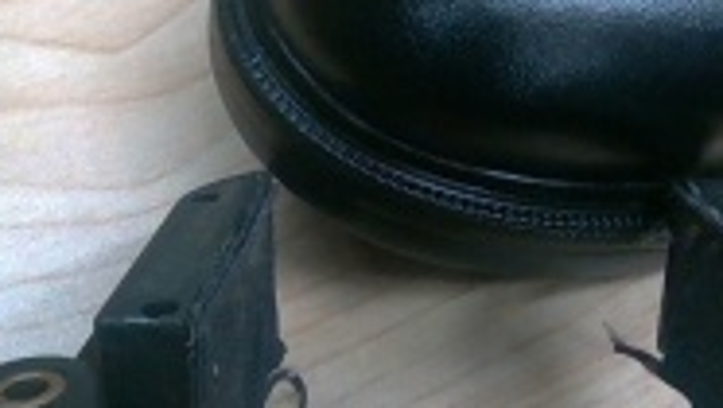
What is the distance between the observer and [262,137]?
0.308 feet

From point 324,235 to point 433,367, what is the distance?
25 millimetres

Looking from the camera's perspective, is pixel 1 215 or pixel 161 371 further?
pixel 1 215

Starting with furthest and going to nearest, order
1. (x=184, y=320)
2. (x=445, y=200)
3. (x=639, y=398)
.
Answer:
(x=639, y=398), (x=445, y=200), (x=184, y=320)

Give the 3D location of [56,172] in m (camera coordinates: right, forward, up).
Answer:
(-0.045, 0.127, 0.005)

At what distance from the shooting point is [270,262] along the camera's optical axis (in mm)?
93

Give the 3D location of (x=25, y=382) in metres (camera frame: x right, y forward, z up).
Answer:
(-0.027, 0.068, -0.014)

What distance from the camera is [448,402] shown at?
0.381ft

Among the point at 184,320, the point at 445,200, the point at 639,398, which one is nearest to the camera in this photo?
the point at 184,320

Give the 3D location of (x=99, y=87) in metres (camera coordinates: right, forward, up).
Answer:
(-0.041, 0.134, 0.018)

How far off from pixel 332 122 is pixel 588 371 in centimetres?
5.6

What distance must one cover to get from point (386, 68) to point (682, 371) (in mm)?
46

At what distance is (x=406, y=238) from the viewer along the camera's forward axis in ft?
0.309

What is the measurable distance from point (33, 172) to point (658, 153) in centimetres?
8.9

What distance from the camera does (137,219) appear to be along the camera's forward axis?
0.125 metres

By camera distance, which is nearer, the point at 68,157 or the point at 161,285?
the point at 161,285

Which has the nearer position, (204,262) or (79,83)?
(204,262)

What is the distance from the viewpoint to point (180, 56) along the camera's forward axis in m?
0.138

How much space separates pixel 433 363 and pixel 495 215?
3.6 cm

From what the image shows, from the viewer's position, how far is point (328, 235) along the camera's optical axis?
0.126m

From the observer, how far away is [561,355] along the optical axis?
120mm

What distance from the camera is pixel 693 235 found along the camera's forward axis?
0.086m
